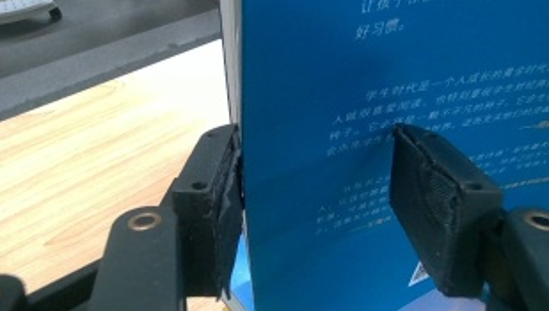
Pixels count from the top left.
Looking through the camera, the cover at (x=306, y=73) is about 8.1cm away.
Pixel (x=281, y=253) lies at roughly 13.8cm from the camera.
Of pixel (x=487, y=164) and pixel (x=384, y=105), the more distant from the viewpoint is pixel (x=487, y=164).
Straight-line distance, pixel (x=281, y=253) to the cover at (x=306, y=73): 7.7cm.
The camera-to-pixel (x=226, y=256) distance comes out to 8.3cm.
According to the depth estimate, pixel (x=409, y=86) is 9.6cm from the camera.
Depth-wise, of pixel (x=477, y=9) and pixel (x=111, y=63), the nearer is pixel (x=477, y=9).
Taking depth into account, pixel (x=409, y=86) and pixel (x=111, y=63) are 159.4cm apart.
